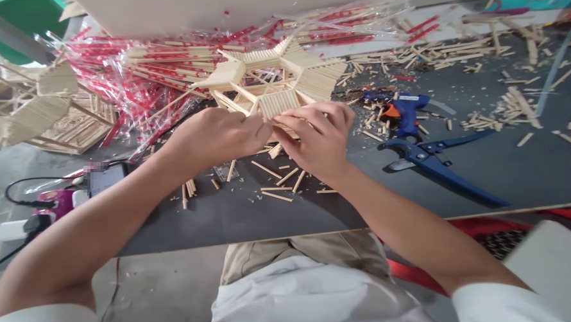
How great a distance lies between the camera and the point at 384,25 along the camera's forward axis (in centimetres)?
47.5

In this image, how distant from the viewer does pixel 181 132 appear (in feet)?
0.63

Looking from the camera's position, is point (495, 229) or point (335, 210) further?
point (495, 229)

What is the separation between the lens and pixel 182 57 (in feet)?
1.42

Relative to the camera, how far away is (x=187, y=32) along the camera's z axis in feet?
1.47

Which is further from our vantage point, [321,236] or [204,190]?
[321,236]

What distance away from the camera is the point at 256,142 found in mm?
209

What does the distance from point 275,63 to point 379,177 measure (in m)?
0.31

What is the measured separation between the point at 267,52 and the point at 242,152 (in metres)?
0.27

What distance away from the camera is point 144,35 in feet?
1.45

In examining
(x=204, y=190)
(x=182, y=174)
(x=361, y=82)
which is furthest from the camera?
(x=361, y=82)

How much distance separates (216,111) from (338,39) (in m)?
0.45

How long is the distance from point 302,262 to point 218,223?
0.19m

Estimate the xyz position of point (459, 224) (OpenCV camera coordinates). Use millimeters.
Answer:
(439, 215, 571)

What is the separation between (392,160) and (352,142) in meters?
0.08

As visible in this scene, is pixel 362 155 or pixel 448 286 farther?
pixel 362 155

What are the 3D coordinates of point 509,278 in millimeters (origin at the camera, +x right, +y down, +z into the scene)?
(243, 171, 252)

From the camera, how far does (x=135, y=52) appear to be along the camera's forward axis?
429 mm

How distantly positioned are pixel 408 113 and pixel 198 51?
1.540ft

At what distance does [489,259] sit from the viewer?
0.26m

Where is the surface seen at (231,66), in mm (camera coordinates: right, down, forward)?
(-88, -201, 316)

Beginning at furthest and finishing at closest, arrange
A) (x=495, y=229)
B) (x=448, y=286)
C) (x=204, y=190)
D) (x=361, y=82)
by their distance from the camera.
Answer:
(x=495, y=229)
(x=361, y=82)
(x=204, y=190)
(x=448, y=286)

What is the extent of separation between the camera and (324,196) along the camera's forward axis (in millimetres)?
343
